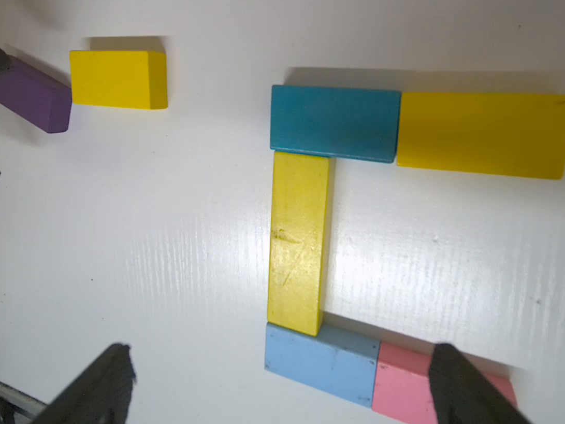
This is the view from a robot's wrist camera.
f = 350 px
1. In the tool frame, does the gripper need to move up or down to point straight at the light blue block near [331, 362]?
Down
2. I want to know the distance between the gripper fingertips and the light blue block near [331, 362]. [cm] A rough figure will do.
10 centimeters
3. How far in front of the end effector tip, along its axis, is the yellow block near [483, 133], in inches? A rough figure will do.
3 inches
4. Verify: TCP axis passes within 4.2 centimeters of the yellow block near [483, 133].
Nope
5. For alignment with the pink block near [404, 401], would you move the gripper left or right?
Right
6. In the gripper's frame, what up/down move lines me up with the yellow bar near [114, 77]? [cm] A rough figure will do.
4 centimeters up
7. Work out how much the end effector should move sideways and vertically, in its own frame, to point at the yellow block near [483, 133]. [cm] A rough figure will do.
8 centimeters right, 4 centimeters up
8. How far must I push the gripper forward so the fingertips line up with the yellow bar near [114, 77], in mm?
135 millimeters
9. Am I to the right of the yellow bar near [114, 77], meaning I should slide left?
Yep
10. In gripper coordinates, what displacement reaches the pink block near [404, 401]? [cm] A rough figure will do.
6 centimeters right, 8 centimeters down, 4 centimeters forward
